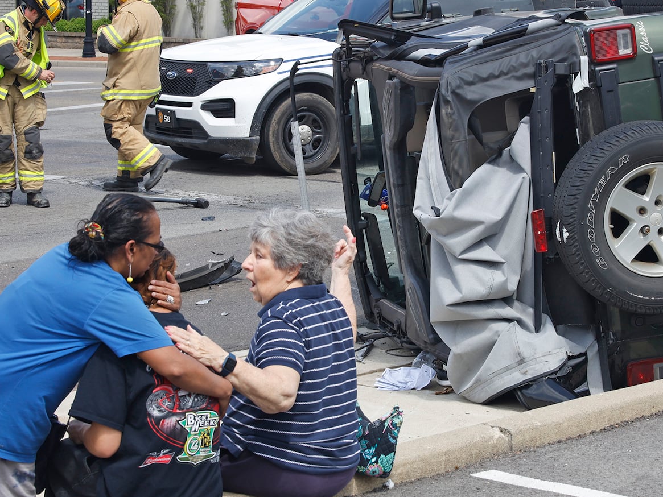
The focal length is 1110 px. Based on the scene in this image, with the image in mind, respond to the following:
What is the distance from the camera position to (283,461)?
12.3ft

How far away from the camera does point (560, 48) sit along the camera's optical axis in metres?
4.93

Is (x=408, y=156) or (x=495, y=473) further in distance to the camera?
(x=408, y=156)

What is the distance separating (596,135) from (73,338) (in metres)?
2.62

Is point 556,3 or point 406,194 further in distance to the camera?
point 556,3

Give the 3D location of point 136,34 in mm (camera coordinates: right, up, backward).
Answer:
(-1849, 2030, -10548)

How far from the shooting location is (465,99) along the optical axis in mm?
4969

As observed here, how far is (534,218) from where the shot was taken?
4.96m

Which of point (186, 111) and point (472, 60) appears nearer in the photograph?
point (472, 60)

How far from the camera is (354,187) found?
6.23 meters

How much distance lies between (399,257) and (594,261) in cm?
119

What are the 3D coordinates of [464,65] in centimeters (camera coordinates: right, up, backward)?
(60, 83, -502)

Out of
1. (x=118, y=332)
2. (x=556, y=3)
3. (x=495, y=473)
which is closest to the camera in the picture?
(x=118, y=332)

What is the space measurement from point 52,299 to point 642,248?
273 centimetres

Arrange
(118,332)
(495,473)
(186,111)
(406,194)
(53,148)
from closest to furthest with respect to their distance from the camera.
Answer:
(118,332) < (495,473) < (406,194) < (186,111) < (53,148)

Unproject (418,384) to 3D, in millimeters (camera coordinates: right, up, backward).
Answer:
(437, -684, -5565)

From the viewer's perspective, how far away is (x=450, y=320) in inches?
202

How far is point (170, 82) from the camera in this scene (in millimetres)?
11906

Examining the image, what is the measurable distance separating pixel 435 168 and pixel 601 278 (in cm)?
91

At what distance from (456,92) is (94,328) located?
7.46ft

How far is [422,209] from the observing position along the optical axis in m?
5.12

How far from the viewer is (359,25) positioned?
5576mm

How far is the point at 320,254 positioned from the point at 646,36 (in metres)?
2.20
